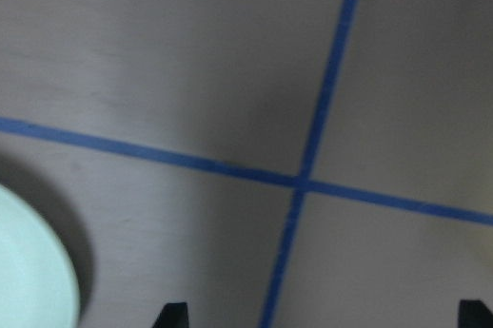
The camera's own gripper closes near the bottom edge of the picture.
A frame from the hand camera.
the pale green plate near (29, 286) approach depth from the gripper tips = 187 millimetres
lateral correction for the pale green plate near (29, 286) = 219 millimetres to the left
